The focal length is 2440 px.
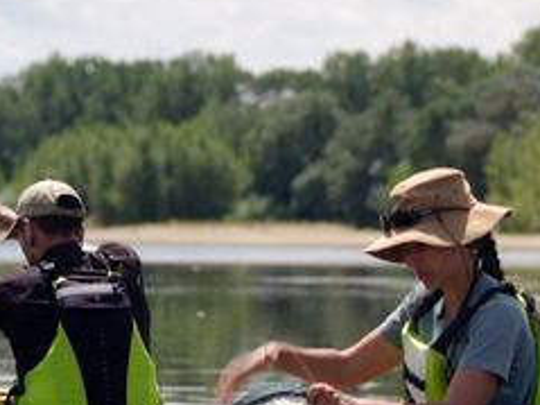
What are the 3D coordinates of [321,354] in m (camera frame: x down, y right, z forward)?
(0.75, 0.26, 12.21)

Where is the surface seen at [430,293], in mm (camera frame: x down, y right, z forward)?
(436, 772, 11775)

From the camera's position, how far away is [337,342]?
3360cm

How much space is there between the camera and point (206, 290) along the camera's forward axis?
55.1m

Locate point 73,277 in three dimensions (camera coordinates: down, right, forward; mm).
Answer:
(416, -1093, 13778)

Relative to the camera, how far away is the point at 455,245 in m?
11.3

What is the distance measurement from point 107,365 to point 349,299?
35.4 meters

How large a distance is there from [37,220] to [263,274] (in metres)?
56.2

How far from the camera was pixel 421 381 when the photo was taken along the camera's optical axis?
11844 millimetres

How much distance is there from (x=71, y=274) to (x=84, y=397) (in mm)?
715

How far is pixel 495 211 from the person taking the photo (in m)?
11.3

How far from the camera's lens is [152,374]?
46.7 feet

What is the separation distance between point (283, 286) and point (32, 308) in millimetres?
44969

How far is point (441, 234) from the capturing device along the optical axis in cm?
1127

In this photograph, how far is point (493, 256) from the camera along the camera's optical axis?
11.6 m

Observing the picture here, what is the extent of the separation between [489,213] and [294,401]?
1483mm

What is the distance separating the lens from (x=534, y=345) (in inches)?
454
